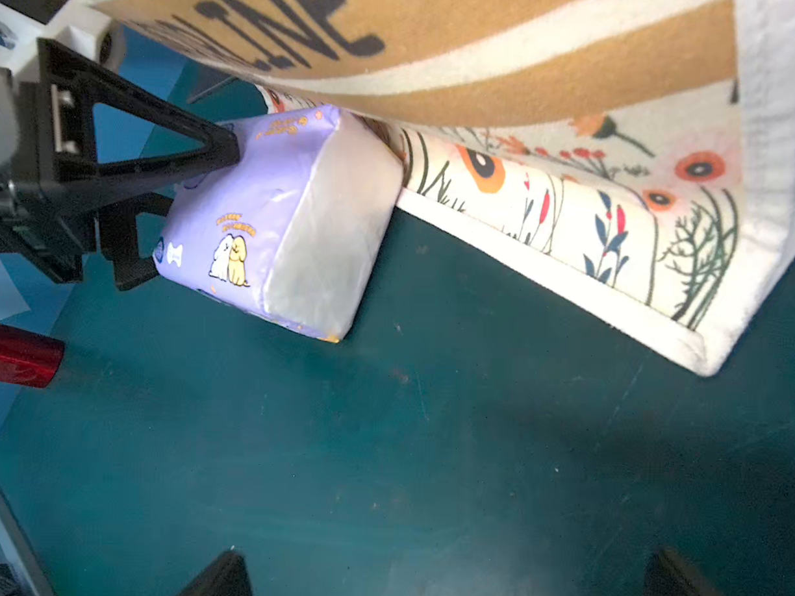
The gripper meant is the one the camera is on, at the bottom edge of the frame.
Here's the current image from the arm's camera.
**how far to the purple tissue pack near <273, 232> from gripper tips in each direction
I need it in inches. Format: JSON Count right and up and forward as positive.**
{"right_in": -3.1, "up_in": 1.6, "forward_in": 5.3}

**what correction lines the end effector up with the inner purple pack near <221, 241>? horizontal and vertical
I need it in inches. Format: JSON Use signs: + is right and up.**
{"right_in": -4.3, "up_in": 1.3}

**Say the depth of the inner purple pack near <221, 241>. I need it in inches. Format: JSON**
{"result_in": 8.5}

